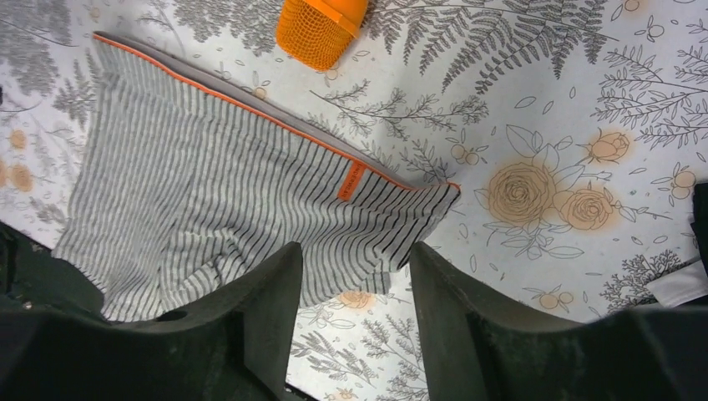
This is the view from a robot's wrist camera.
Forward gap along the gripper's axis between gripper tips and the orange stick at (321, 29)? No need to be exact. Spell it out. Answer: Thirteen centimetres
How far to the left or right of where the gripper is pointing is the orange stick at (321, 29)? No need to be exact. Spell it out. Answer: Left by two centimetres
